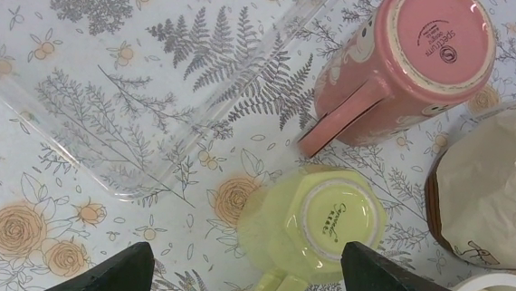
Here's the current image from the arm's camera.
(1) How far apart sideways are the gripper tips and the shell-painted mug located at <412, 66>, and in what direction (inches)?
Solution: 4.0 inches to the right
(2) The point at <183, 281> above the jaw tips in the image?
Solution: No
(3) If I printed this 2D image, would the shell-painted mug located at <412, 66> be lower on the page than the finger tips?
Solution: No
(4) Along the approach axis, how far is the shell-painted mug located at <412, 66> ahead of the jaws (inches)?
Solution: About 5.3 inches
